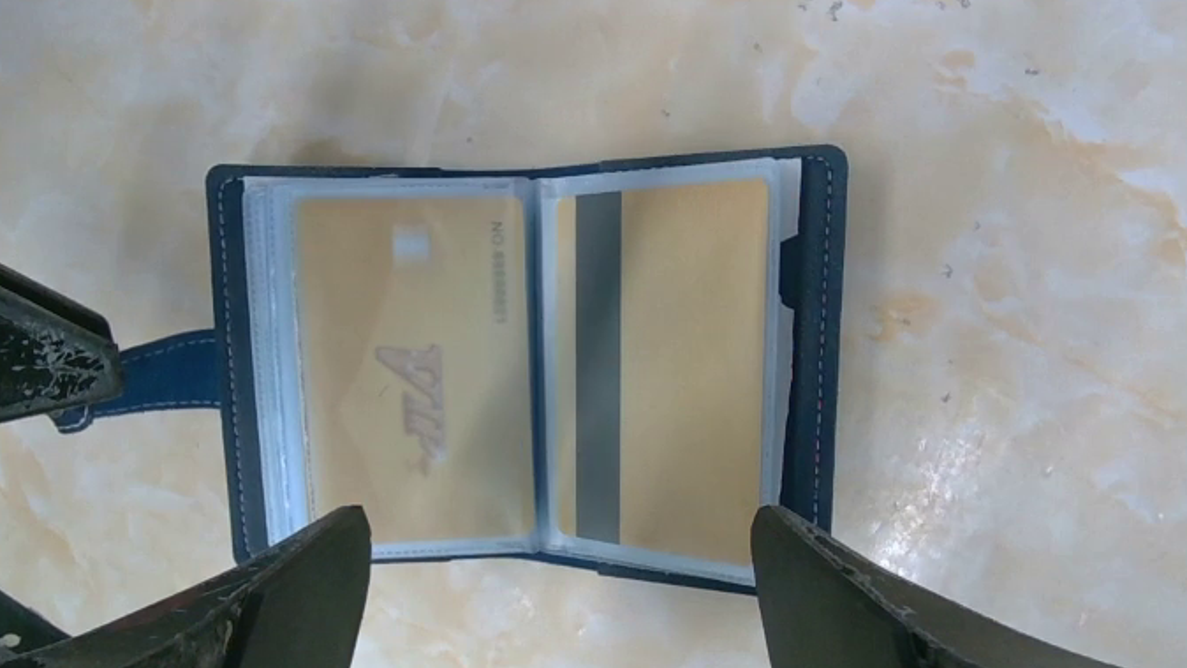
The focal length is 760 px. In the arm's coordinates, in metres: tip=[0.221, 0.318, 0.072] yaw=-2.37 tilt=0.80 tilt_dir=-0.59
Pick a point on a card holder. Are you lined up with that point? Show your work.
Card holder: at (648, 543)
Where the gripper would land, going straight down: (595, 485)
Gap right in the picture ≈ 0.014 m
Gap up in the picture ≈ -0.013 m
Picture right, in the arm's axes = (cos(yaw), sin(yaw)) = (cos(-2.37), sin(-2.37)) = (-0.717, -0.697)
Picture up, in the arm's axes = (-sin(yaw), cos(yaw)) = (0.697, -0.717)
Move = gap right * picture right + gap up * picture up = 0.014 * (-0.717, -0.697) + (-0.013) * (0.697, -0.717) = (-0.019, 0.000) m
Goal = tip + move = (0.221, 0.318) + (-0.019, 0.000) = (0.202, 0.318) m
Length of the move = sqrt((-0.019)^2 + 0.000^2) = 0.019 m
Lined up (within 0.02 m)? 0.019 < 0.02, so yes
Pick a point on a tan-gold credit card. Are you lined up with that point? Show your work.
Tan-gold credit card: at (416, 365)
Where the gripper would land, going straight down: (595, 485)
Gap right in the picture ≈ -0.041 m
Gap up in the picture ≈ 0.029 m
Picture right, in the arm's axes = (cos(yaw), sin(yaw)) = (cos(-2.37), sin(-2.37)) = (-0.717, -0.697)
Picture up, in the arm's axes = (-sin(yaw), cos(yaw)) = (0.697, -0.717)
Move = gap right * picture right + gap up * picture up = -0.041 * (-0.717, -0.697) + 0.029 * (0.697, -0.717) = (0.050, 0.008) m
Goal = tip + move = (0.221, 0.318) + (0.050, 0.008) = (0.271, 0.326) m
Length of the move = sqrt(0.050^2 + 0.008^2) = 0.051 m
Lined up (within 0.02 m)? 0.051 >= 0.02, so no
